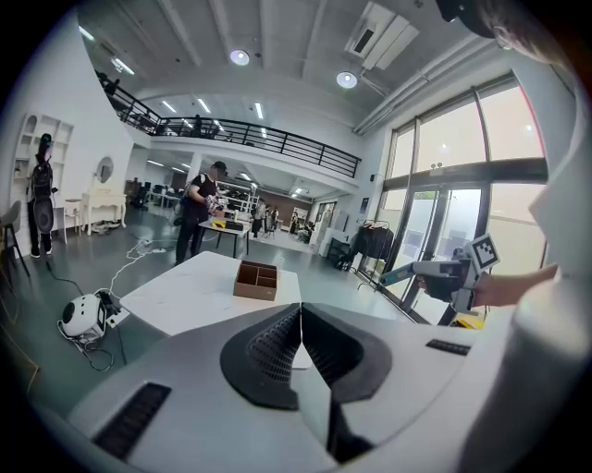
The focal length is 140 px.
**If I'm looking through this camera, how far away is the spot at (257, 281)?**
The depth is 0.63 meters.

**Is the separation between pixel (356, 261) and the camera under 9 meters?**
Yes.

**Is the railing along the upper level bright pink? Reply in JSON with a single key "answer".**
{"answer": "no"}

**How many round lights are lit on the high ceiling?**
There are two round lights on the high ceiling.

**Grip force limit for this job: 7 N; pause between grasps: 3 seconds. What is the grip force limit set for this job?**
7 N

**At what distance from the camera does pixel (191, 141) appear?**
The camera is 3.33 meters from pixel (191, 141).

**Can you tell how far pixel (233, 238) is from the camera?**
3.98 meters or so.

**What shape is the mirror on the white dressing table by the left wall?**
The mirror is oval.

